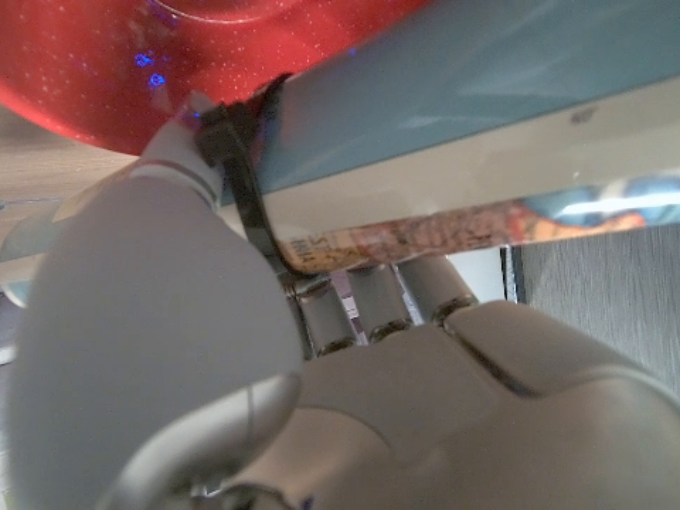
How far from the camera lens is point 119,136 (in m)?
0.139

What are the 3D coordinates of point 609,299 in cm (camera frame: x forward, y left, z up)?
(166.9, -123.0, -19.4)

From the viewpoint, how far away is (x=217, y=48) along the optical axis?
0.162m

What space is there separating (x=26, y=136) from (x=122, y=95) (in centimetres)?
16.0

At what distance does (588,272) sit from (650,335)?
1.094 feet

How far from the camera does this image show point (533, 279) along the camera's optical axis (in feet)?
6.820

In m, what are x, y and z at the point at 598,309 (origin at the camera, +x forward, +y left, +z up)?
(1.718, -1.220, -0.245)

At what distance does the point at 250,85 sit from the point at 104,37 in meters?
0.072

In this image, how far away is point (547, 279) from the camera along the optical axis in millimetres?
1979

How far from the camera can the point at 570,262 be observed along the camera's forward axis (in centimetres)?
183.9

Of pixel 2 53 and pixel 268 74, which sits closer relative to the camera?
pixel 2 53

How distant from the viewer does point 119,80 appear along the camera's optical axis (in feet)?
0.436

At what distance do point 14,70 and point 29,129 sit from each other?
0.562 feet

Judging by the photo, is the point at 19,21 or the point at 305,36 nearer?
the point at 19,21

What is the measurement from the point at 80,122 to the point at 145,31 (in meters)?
0.050

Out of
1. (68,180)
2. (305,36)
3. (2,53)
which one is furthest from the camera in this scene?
(68,180)

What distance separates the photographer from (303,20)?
0.555ft

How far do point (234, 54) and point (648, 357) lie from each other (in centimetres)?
197.6

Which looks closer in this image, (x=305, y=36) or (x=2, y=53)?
(x=2, y=53)

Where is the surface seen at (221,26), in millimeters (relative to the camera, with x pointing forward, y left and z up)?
(158, 62, 108)

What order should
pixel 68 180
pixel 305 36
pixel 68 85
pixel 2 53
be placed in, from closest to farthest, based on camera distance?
pixel 2 53
pixel 68 85
pixel 305 36
pixel 68 180

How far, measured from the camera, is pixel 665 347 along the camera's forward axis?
1483 mm

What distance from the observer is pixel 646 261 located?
1.520m
